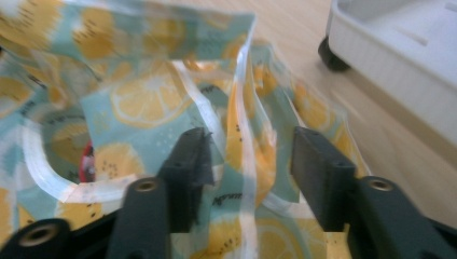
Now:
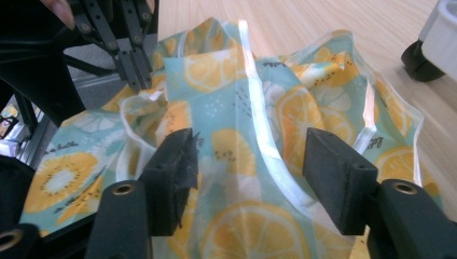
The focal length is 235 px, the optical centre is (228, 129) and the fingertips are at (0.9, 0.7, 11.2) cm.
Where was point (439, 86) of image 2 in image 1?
[353, 75]
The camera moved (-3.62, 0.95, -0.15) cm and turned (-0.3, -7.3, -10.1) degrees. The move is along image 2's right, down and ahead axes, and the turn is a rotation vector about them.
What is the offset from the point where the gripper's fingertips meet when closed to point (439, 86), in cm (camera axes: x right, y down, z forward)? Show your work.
In image 1: (353, 75)
Lens distortion: small
Without the rotation = (353, 75) rotated by (0.3, 7.3, 10.1) degrees = (403, 97)
Disparity in x = 403 - 439 = -36 px
Pixels from centre = 403 - 228 = 175 px
Depth = (focal length * move right - pixels from centre * move ahead) / disparity = (235 * (-3.62) - 175 * (-0.15)) / (-36) = (-850.7 - (-26.25)) / (-36) = -824.45 / (-36) = 22.9 cm
Right of the camera ~ 20.8 cm
Down from the camera ~ -4.2 cm
Offset = (right, down, depth) - fingertips = (20.8, -4.2, 22.9) - (0.9, 0.7, 11.2) = (19.9, -4.9, 11.7) cm
If I closed now, would that point be between the fingertips? no
